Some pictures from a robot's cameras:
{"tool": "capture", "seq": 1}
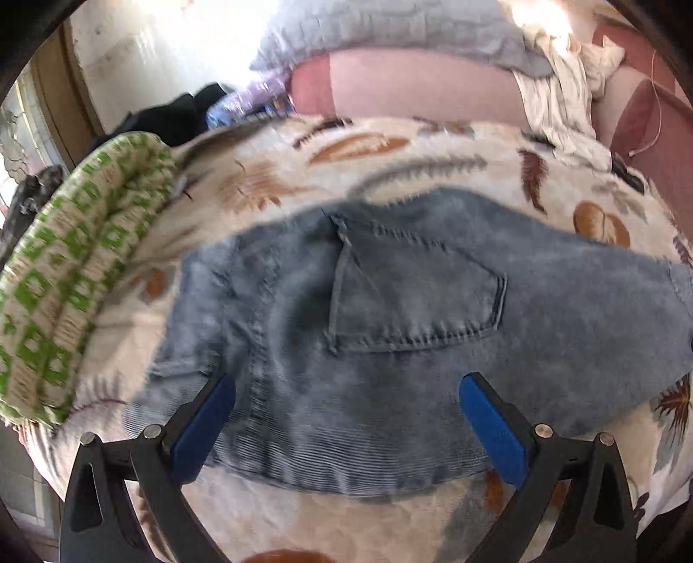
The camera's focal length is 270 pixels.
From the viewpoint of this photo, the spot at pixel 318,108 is 45.9cm away.
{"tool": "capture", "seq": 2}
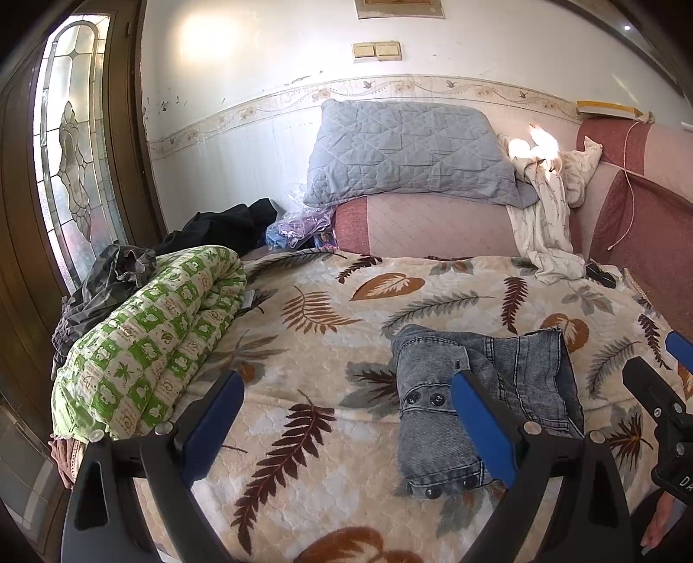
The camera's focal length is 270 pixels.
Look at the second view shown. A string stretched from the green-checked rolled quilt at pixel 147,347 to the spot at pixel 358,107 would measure 84.8cm.
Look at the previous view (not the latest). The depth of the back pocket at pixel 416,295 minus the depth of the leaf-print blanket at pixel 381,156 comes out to -18.9cm.
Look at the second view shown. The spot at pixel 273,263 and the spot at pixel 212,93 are 86.2cm apart.
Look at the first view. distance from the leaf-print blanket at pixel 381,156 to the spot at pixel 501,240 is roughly 23.8cm
